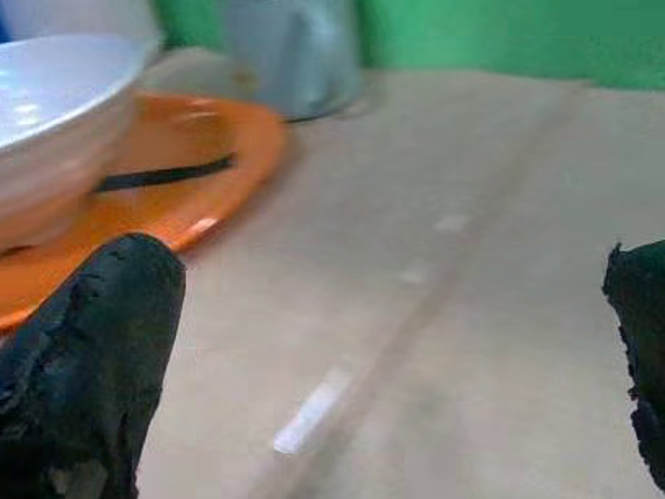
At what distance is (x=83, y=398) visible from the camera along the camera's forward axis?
67mm

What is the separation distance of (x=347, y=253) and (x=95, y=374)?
21.8cm

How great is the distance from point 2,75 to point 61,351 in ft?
1.089

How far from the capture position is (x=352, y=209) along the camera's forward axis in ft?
1.027

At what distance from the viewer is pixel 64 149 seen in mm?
250

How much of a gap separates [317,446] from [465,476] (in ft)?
0.150

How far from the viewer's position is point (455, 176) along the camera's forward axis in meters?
0.328

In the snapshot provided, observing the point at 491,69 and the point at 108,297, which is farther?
the point at 491,69

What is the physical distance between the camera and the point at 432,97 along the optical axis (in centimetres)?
40.2

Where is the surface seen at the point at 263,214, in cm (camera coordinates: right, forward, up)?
(-3.3, 31.6, 1.7)

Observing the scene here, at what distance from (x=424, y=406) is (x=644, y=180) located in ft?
0.555

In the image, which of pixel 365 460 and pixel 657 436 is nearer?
pixel 657 436

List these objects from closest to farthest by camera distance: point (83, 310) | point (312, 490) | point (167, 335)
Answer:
point (83, 310), point (167, 335), point (312, 490)

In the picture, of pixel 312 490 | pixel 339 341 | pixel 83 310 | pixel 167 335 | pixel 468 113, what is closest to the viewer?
pixel 83 310

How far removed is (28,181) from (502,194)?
0.669 feet

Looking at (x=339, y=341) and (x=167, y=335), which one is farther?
(x=339, y=341)

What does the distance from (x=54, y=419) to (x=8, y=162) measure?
0.202m

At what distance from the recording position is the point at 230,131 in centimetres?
36.9

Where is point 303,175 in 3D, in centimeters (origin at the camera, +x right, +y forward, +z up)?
(-1.5, 34.3, 3.9)

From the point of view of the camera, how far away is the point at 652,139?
32.8 centimetres

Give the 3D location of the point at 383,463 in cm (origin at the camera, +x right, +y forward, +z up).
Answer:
(1.5, 19.9, -6.3)

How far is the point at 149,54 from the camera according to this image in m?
0.495

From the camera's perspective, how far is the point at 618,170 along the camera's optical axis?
31.4 centimetres
